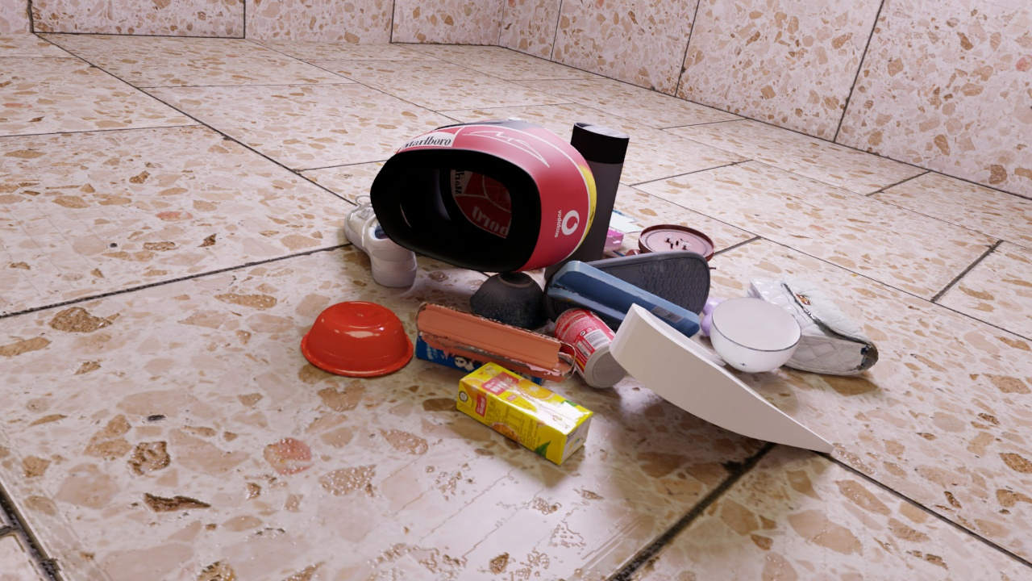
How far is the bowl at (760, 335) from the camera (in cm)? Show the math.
Edge pixels: (708, 335), (801, 335)
Real span ≈ 12.2 cm
Apparent span = 801 − 708 = 93 px
Focal length ≈ 740 px
Depth = focal length × real span / apparent span = 740 × 12.2 / 93 = 97.1 cm
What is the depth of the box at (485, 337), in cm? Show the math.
Edge pixels: (416, 321), (573, 365)
Real span ≈ 18.3 cm
Apparent span = √((573 − 416)² + (365 − 321)²) = 163 px
Depth = focal length × real span / apparent span = 740 × 18.3 / 163 = 83.1 cm
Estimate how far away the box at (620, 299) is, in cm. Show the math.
Edge pixels: (547, 291), (698, 317)
Real span ≈ 19.8 cm
Apparent span = √((698 − 547)² + (317 − 291)²) = 153 px
Depth = focal length × real span / apparent span = 740 × 19.8 / 153 = 95.8 cm
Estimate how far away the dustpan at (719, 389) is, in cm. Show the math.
Edge pixels: (625, 318), (831, 453)
Real span ≈ 27.3 cm
Apparent span = √((831 − 625)² + (453 − 318)²) = 246 px
Depth = focal length × real span / apparent span = 740 × 27.3 / 246 = 82.1 cm
